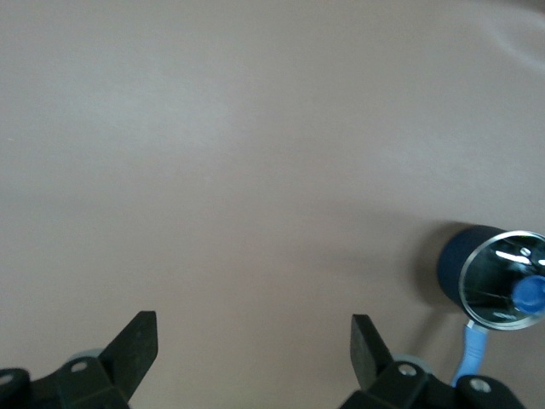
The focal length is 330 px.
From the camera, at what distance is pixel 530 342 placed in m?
0.642

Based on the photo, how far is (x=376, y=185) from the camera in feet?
1.947

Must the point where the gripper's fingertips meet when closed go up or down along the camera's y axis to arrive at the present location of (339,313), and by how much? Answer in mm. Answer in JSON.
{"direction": "down", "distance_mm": 138}

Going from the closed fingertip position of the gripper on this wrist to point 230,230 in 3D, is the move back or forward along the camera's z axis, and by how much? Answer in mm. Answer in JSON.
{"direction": "forward", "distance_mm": 437}

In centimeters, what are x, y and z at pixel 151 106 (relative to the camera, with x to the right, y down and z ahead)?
(-21.4, -17.6, 56.7)

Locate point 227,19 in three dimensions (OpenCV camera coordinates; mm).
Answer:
(-79, -315, 547)

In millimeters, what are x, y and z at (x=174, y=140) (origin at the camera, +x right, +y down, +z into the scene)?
(-177, -119, 576)

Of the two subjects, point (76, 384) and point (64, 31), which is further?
point (64, 31)

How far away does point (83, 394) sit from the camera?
0.094 metres

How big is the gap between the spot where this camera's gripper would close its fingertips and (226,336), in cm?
51.0

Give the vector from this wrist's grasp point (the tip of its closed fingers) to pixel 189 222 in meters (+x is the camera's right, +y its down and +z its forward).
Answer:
(-0.145, -0.036, 0.434)

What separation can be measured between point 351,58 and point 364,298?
43.4 cm

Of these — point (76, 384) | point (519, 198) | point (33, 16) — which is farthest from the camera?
point (519, 198)

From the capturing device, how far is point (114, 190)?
1.927 feet

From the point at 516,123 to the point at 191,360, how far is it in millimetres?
744

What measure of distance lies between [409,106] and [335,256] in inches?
11.59

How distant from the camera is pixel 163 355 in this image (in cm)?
63.6

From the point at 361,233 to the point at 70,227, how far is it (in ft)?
1.746

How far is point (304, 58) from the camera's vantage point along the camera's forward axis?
559mm

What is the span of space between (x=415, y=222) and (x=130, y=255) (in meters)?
0.528

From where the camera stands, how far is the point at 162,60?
1.822ft

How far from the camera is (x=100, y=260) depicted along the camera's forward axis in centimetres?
60.6

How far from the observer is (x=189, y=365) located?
641 millimetres

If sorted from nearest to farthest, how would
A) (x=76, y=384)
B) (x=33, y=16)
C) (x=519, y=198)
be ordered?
(x=76, y=384) → (x=33, y=16) → (x=519, y=198)

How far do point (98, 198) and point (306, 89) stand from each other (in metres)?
0.416

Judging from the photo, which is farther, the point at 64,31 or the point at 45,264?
the point at 45,264

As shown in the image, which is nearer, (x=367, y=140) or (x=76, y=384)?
(x=76, y=384)
